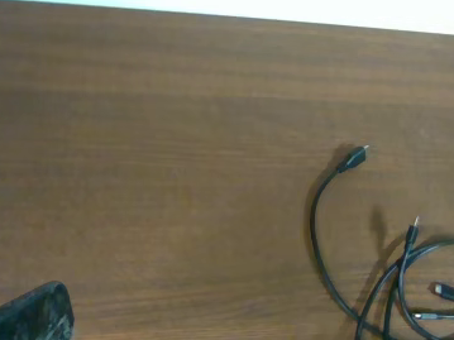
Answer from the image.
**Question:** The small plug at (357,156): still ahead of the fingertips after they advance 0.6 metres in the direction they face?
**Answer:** Nope.

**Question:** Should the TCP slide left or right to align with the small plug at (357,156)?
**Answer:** right

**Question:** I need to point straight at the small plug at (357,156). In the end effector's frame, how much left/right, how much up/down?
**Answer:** Right by 0.101 metres, down by 0.150 metres.

